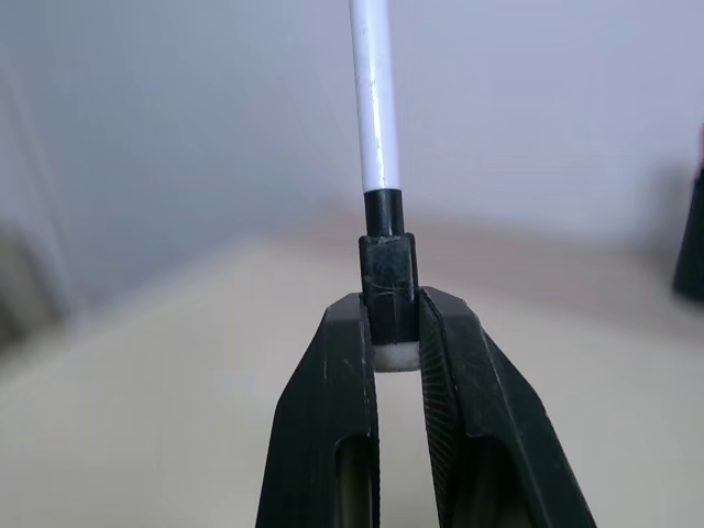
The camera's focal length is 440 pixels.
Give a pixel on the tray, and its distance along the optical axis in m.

I don't see any tray in this image.

Tell me the distance from the viewpoint to the spot at (x=349, y=307). I need it in m.

About 0.090 meters.

I wonder if the spot at (x=538, y=417) is further away from the camera than the white marker. (yes/no)

No.

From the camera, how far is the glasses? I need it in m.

This photo doesn't show any glasses.

